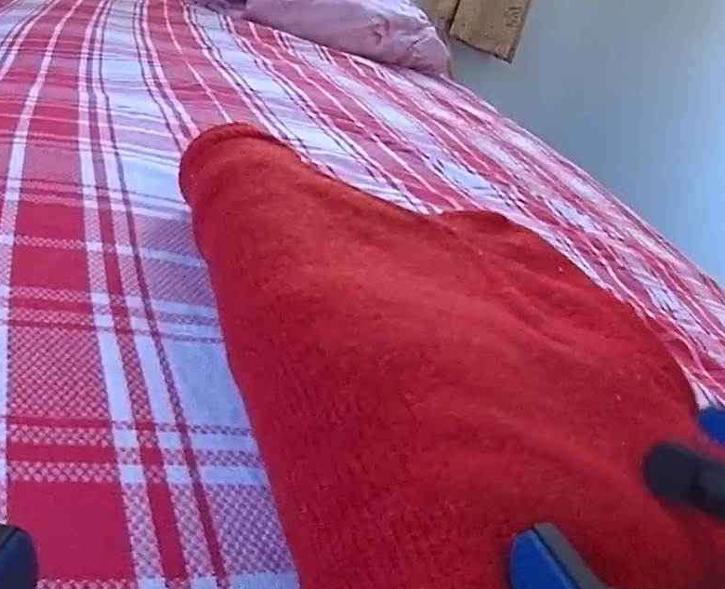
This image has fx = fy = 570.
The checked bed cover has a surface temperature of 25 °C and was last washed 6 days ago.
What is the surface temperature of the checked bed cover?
The surface temperature of the checked bed cover is 25 °C.

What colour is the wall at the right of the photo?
The wall is a pale blue-grey.

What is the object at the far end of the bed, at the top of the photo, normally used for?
It looks like a pillow, which is normally used to rest the head on while lying down.

In the actual world, the pink pillow at (322,1) is how far from point (495,144)? Use inches.
22.8in

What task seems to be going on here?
The gripper seems to be handling or folding a piece of clothing laid on a bed.

